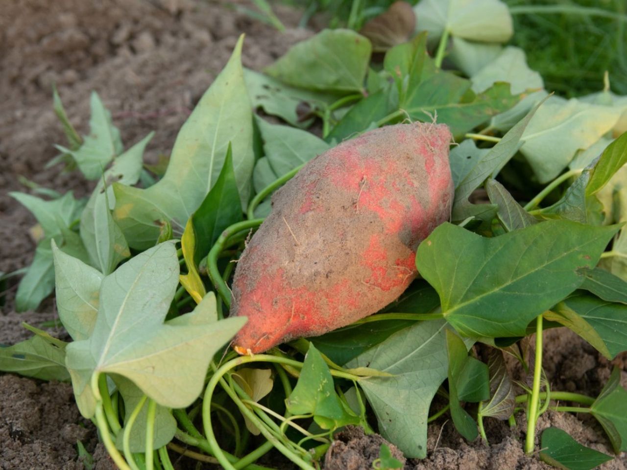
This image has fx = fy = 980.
How much distance lies between the heart-shaped leaf at (194,161) and the sweet potato at (342,235), point to point, in inches? Roughly is fine. Leave out the unit.
Answer:
5
Depth estimate for the heart-shaped leaf at (194,161), please. In inches, please. Roughly is fine. Leave out the unit.
Answer:
22
Who's farther from the camera here, the sweet potato at (342,235) or the yellowing leaf at (563,134)?
Answer:
yellowing leaf
